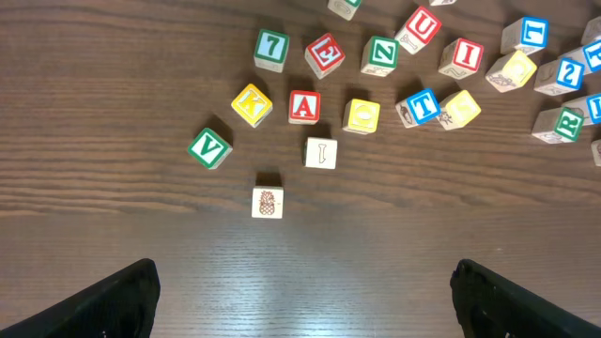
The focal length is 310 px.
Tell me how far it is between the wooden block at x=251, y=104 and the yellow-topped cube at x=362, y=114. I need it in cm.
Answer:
Roughly 11 cm in a straight line.
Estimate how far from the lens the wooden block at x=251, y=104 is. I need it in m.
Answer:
Its depth is about 0.30 m.
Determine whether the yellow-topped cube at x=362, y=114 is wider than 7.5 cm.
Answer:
no
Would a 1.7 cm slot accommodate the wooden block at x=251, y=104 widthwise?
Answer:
no
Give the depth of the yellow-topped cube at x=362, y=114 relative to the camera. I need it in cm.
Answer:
Approximately 31 cm.
